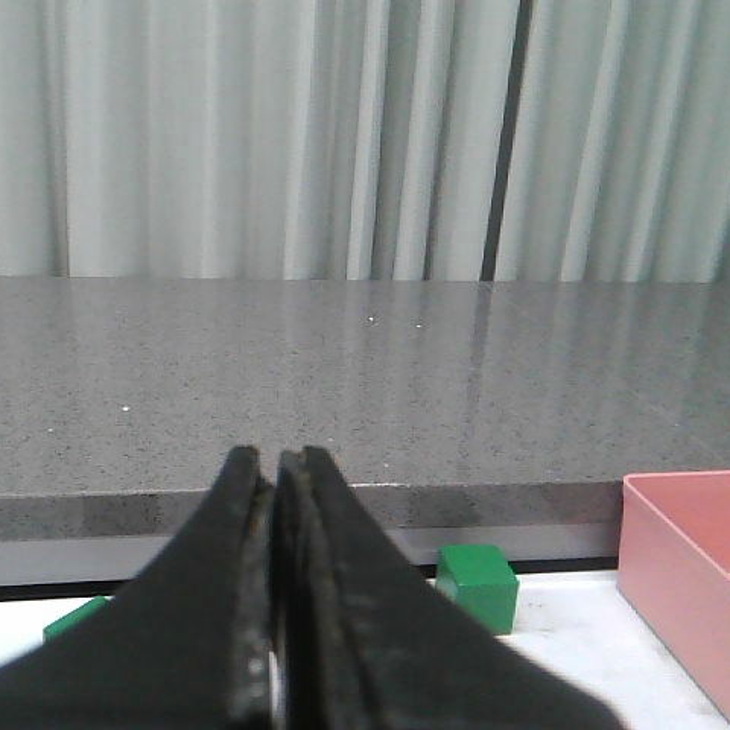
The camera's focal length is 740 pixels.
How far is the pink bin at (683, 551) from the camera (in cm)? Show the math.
Real size ≈ 16.4 cm
Edge pixels: (695, 473), (695, 680)
Apparent size = 680 - 473 = 207 px
Distance = focal length · real size / apparent size = 740 · 16.4 / 207 = 58.6 cm
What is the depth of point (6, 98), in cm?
107.9
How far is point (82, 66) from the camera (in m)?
1.065
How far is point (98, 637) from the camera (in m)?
0.066
